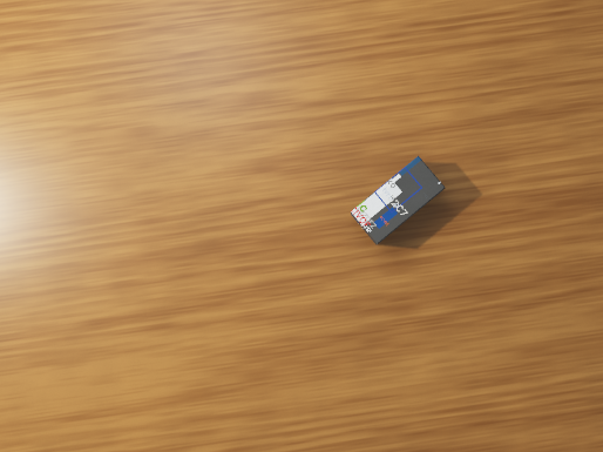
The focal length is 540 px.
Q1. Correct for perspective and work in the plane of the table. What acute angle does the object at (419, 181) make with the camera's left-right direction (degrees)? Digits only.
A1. 39

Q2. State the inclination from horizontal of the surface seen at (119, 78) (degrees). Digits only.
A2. 0

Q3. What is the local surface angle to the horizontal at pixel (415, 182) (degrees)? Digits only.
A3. 0

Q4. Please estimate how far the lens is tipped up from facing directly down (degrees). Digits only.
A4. 6

